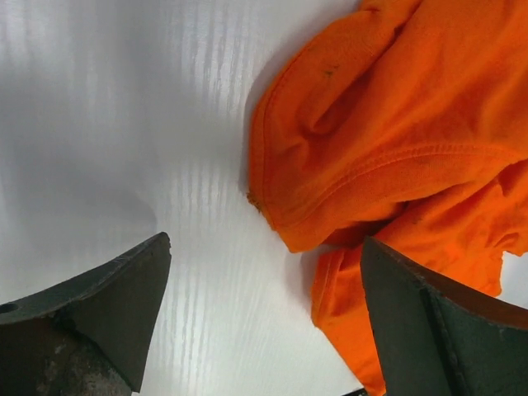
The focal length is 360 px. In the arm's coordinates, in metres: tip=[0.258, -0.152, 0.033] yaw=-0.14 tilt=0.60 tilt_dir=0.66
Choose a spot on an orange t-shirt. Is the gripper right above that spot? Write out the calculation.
Orange t-shirt: at (431, 128)
Where the gripper would land: (240, 214)
Error right in the image ≈ 0.088 m
Error up in the image ≈ 0.039 m
Image right, in the arm's axes = (cos(yaw), sin(yaw)) = (cos(-0.14), sin(-0.14)) = (0.990, -0.140)
Image up, in the arm's axes = (-sin(yaw), cos(yaw)) = (0.140, 0.990)
Move = error right × image right + error up × image up = 0.088 × (0.990, -0.140) + 0.039 × (0.140, 0.990) = (0.093, 0.026) m
New position = tip + move = (0.258, -0.152) + (0.093, 0.026) = (0.351, -0.126) m
Length of the move = √(0.093² + 0.026²) = 0.097 m
Lined up (within 0.02 m)? 0.097 ≥ 0.02, so no
